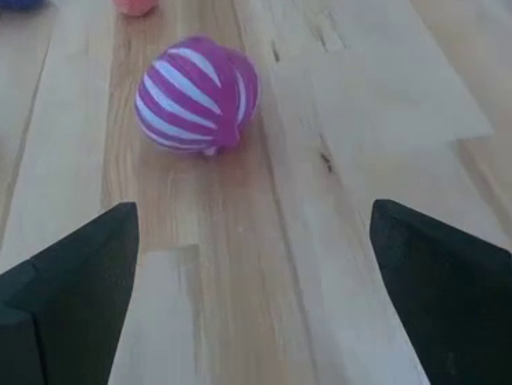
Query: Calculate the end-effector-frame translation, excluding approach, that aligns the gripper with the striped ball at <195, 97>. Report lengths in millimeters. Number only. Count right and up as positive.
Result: -18, 11
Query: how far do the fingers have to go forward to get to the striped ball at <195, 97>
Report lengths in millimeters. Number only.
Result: 73
